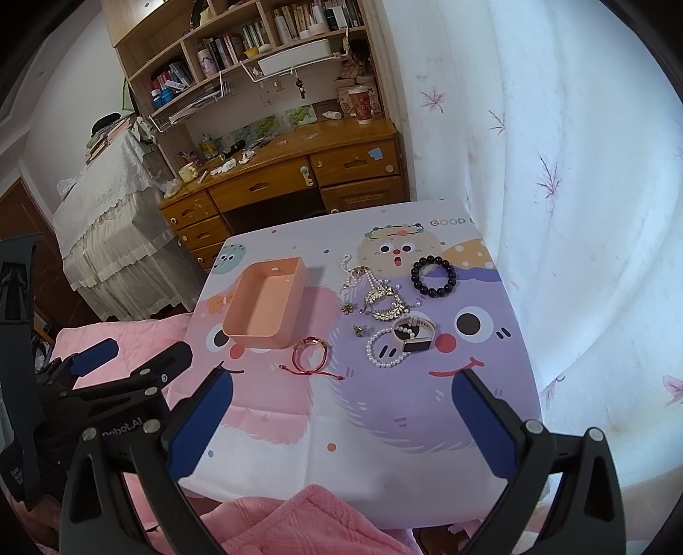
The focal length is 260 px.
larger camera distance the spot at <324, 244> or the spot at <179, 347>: the spot at <324, 244>
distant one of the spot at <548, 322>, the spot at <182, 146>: the spot at <182, 146>
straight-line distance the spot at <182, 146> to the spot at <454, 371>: 66.3 inches
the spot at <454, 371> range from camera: 13.5 inches
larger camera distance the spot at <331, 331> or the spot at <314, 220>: the spot at <314, 220>
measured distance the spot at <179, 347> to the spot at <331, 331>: 12.1 inches
